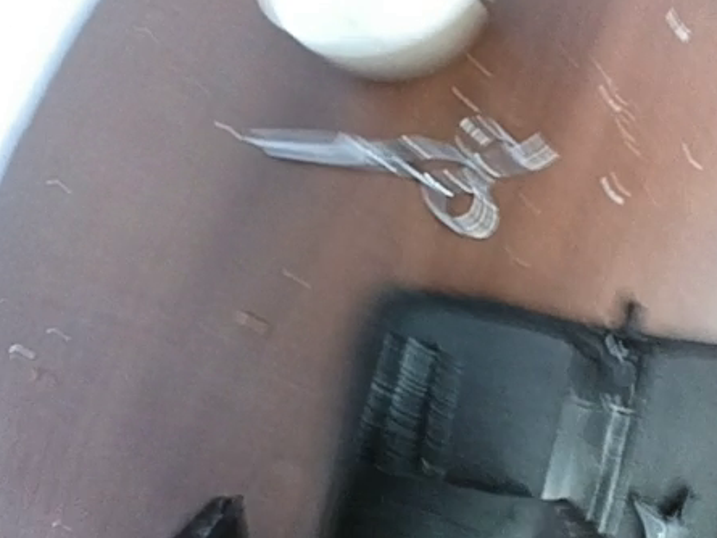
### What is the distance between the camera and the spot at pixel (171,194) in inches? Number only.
13.8

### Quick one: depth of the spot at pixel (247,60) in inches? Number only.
13.8

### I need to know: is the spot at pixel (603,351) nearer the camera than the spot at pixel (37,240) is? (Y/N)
Y

